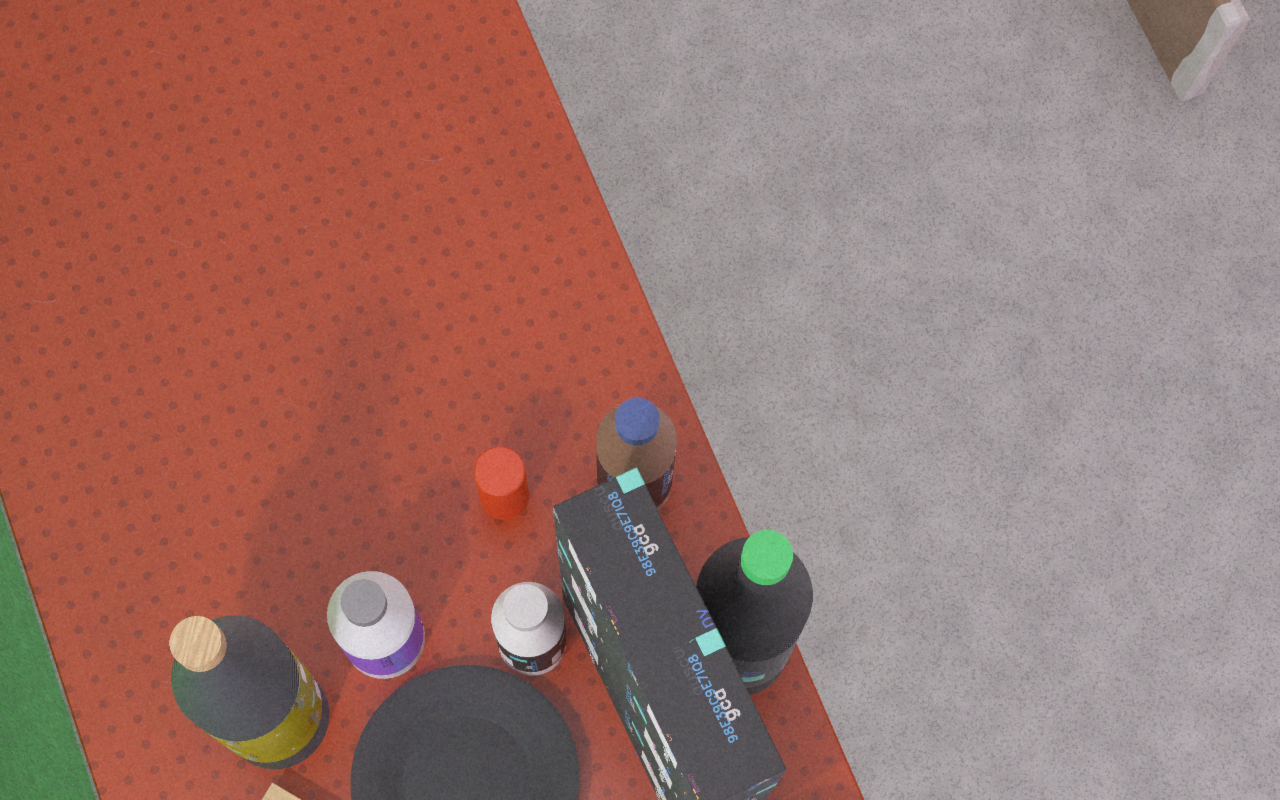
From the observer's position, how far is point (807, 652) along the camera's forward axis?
7.992 feet

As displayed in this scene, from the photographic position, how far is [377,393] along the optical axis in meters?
1.53

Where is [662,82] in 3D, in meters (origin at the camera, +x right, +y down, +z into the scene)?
(0.030, -0.419, 2.658)

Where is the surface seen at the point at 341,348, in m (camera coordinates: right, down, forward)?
(-0.229, -0.040, 1.543)

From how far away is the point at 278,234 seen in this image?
5.150ft

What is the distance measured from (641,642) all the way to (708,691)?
4.9cm

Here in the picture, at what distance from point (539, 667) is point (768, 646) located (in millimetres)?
221

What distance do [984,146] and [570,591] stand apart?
142.7cm

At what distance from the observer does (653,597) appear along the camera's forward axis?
1202 millimetres

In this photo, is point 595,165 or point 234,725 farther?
point 595,165

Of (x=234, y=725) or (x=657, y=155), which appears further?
(x=657, y=155)

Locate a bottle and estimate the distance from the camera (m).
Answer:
(757, 603), 1.249 m

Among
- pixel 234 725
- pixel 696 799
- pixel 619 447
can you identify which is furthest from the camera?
pixel 619 447

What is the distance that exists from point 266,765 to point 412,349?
13.09 inches

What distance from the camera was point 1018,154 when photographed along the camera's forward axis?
263.4cm

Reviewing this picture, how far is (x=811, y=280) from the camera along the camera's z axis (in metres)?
2.58

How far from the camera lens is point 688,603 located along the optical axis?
120.1cm

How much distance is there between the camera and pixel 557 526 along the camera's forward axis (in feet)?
4.10
